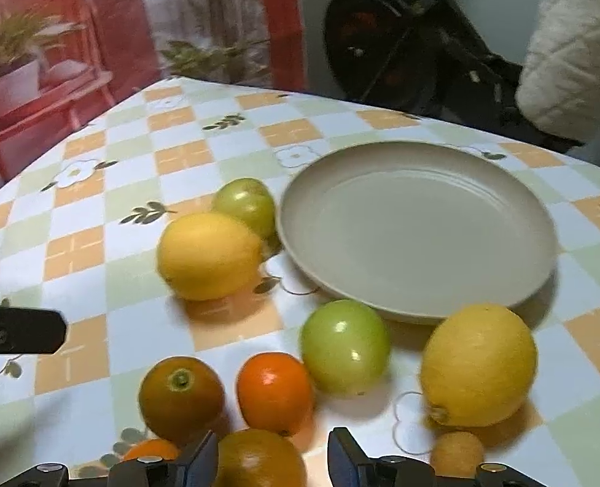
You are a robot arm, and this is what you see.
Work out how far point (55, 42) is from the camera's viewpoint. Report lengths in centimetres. 80.6 cm
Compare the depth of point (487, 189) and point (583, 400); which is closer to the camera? point (583, 400)
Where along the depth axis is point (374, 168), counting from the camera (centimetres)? 38.1 cm
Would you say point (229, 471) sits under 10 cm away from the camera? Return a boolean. false
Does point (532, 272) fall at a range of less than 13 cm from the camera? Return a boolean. false
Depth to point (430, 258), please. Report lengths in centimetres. 30.6 cm
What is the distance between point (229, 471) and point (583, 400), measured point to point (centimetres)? 20.1 cm
